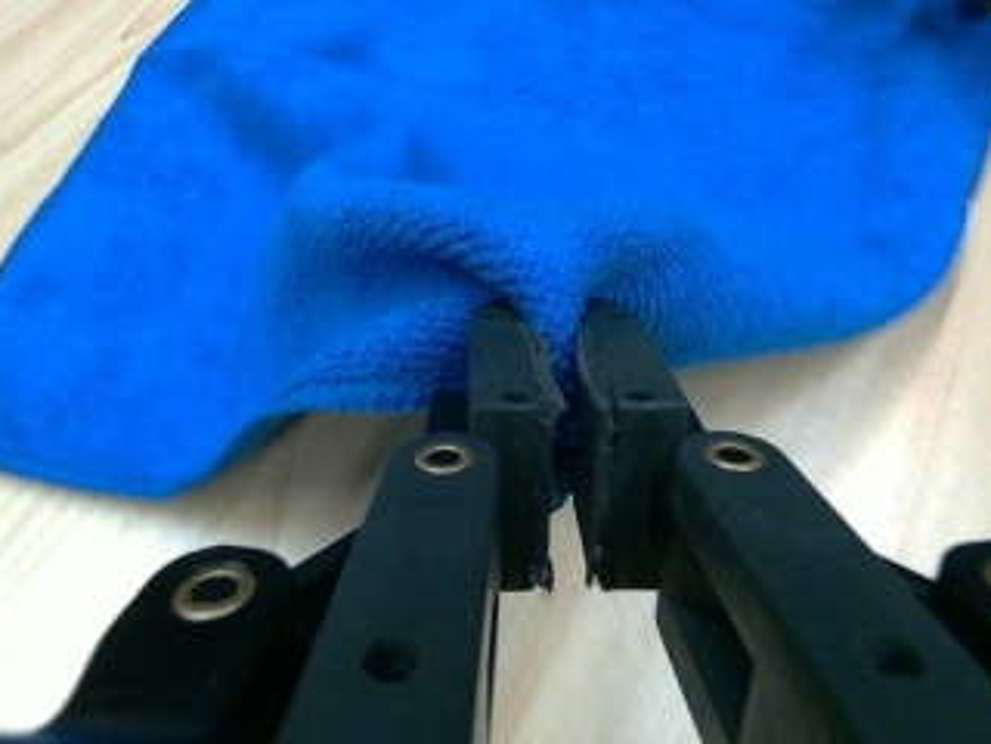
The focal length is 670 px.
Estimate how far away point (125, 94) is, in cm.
23.4
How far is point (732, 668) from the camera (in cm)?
7.3
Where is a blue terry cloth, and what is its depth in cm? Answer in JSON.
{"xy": [531, 119], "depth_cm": 22.8}
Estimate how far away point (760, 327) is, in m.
0.160
